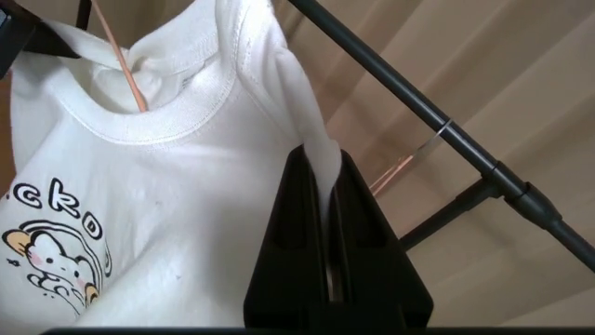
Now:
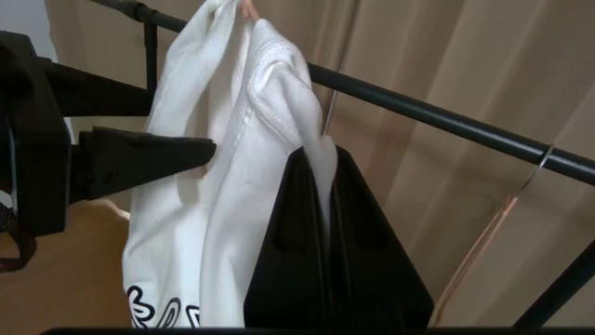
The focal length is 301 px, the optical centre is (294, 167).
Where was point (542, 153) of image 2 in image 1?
[443, 123]
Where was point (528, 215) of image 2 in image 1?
[420, 187]
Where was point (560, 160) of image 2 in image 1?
[456, 135]
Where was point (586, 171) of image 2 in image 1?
[468, 147]
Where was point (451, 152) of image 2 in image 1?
[381, 115]
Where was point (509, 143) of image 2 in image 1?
[425, 107]
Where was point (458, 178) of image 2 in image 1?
[379, 141]
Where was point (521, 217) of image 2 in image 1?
[414, 188]
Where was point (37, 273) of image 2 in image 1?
out of view
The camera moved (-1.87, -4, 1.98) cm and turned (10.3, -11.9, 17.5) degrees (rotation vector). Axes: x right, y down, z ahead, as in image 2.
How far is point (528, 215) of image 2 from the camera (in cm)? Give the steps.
In image 1: (420, 187)
Lens distortion: small
With the camera's turn undone = (420, 187) rotated by (-10.3, 11.9, -17.5) degrees = (513, 192)
Disparity in y = 192 - 215 = -23 px
Pixels from centre = 192 - 167 = 25 px
Depth = (focal length * move down - pixels from centre * move ahead) / disparity = (301 * (-4) - 25 * 1.98) / (-23) = (-1204 - 49.5) / (-23) = -1253.5 / (-23) = 54.5 cm
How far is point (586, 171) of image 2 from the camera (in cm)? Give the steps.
In image 1: (468, 147)
Lens distortion: small
With the camera's turn undone = (468, 147) rotated by (-10.3, 11.9, -17.5) degrees = (552, 132)
Disparity in y = 132 - 171 = -39 px
Pixels from centre = 132 - 167 = -35 px
Depth = (focal length * move down - pixels from centre * move ahead) / disparity = (301 * (-4) - (-35) * 1.98) / (-39) = (-1204 - (-69.3)) / (-39) = -1134.7 / (-39) = 29.1 cm
